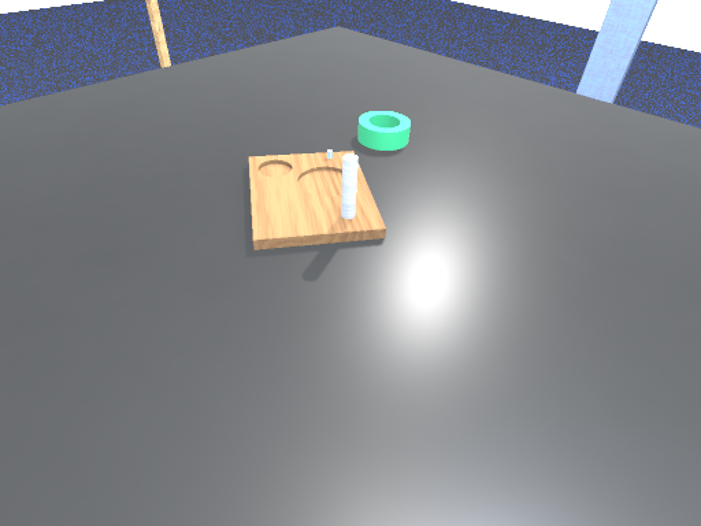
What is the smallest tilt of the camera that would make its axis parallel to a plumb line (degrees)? 49°.
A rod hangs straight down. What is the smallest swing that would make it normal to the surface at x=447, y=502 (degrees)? 0°.
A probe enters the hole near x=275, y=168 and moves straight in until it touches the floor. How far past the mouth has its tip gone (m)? 0.004m.
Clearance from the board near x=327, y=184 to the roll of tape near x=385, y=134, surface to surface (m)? 0.030m.
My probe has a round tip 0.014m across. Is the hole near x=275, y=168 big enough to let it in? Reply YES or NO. YES.
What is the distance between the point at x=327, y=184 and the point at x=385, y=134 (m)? 0.093m.
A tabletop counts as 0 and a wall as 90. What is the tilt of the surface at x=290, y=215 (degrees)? 0°.
